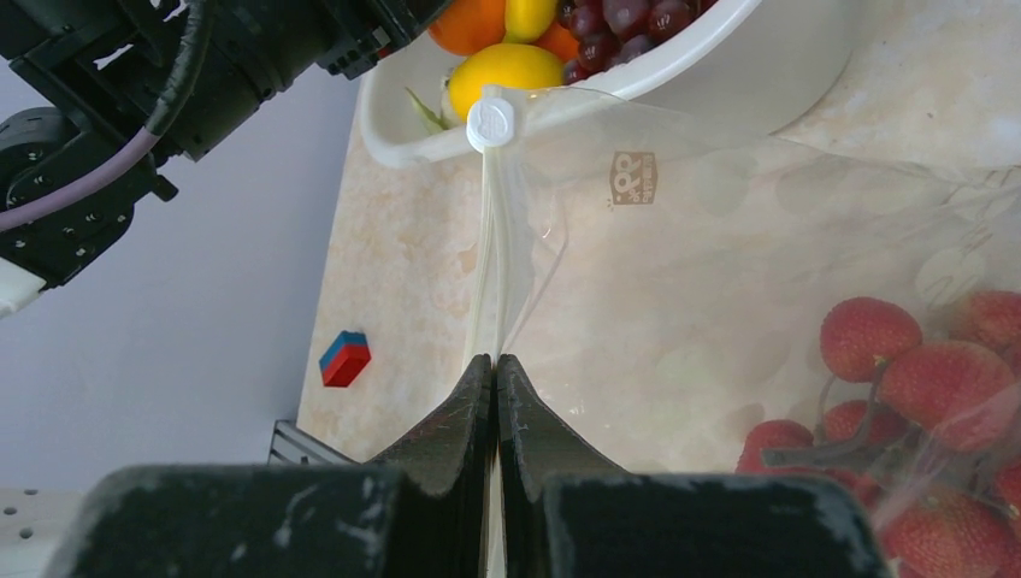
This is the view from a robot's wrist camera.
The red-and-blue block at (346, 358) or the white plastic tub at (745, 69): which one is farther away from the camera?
the red-and-blue block
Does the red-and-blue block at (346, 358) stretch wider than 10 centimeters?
no
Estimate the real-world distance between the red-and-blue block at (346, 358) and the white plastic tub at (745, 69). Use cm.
~51.2 centimeters
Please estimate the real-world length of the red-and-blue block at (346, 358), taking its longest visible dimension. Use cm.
~7.6 centimeters
